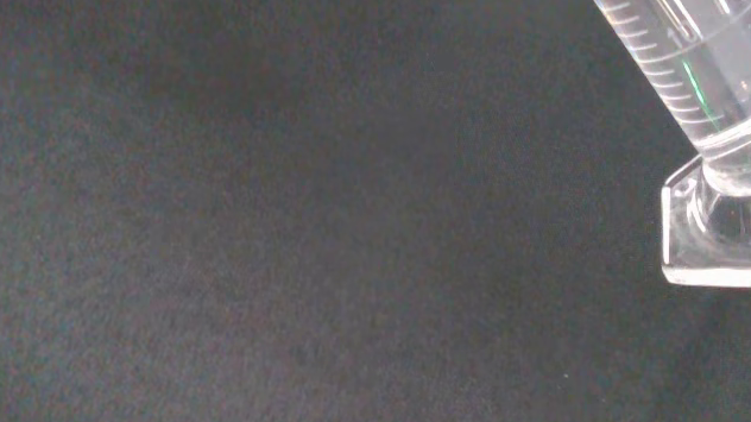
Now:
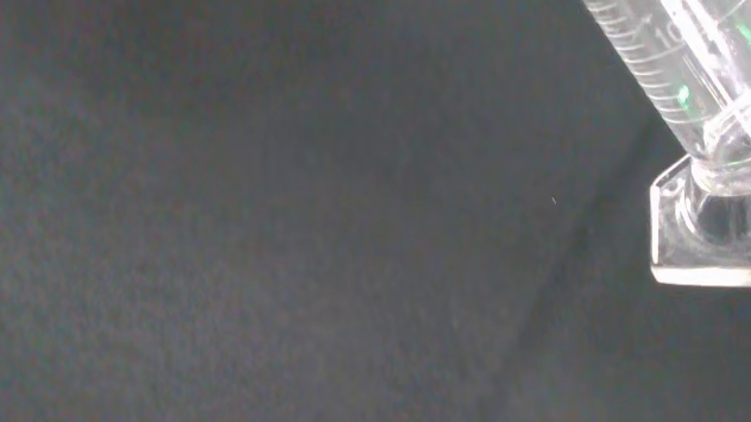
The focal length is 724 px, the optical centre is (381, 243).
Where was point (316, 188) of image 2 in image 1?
[389, 199]
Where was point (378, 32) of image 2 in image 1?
[468, 10]
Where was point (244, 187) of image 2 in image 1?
[304, 197]
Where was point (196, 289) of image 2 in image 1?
[245, 318]
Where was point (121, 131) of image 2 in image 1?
[171, 133]
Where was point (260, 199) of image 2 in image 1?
[322, 211]
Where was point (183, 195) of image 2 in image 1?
[235, 206]
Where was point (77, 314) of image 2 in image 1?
[113, 342]
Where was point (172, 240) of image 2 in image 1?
[221, 259]
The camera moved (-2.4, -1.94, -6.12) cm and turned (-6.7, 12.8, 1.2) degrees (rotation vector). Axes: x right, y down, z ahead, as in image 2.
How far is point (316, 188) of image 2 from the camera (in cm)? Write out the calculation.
Match in image 1: (389, 199)
Lens distortion: small
Without the rotation = (389, 199) rotated by (6.7, -12.8, -1.2) degrees = (222, 112)
Disparity in x = 222 − 316 = -94 px
Pixels from centre = 222 − 381 = -159 px
Depth = (focal length × move right − pixels from centre × move ahead) / disparity = (724 × (-2.4) − (-159) × (-6.12)) / (-94) = (-1737.6 − 973.08) / (-94) = -2710.68 / (-94) = 28.8 cm
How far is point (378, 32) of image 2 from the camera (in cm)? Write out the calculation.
Match in image 1: (468, 10)
Lens distortion: small
Without the rotation = (468, 10) rotated by (6.7, -12.8, -1.2) degrees = (300, -88)
Disparity in y = -88 − 32 = -120 px
Pixels from centre = -88 − 243 = -331 px
Depth = (focal length × move down − pixels from centre × move ahead) / disparity = (724 × (-1.94) − (-331) × (-6.12)) / (-120) = (-1404.56 − 2025.72) / (-120) = -3430.28 / (-120) = 28.6 cm
